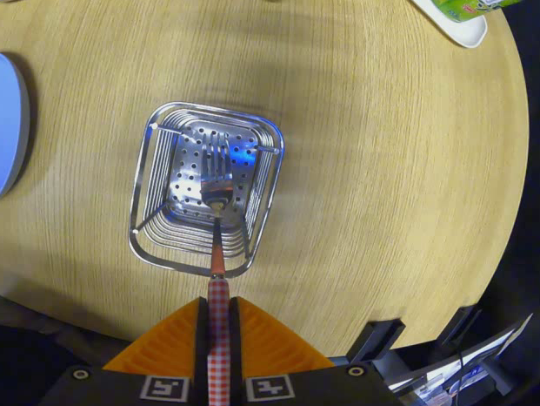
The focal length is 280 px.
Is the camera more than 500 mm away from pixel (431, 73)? No
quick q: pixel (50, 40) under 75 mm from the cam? No
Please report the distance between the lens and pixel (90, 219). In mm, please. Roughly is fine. 240 mm
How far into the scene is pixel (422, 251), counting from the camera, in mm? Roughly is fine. 287 mm
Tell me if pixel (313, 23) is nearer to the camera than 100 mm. No
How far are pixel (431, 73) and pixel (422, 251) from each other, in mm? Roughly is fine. 218 mm
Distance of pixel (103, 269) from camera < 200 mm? No
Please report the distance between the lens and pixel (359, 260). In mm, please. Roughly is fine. 278 mm
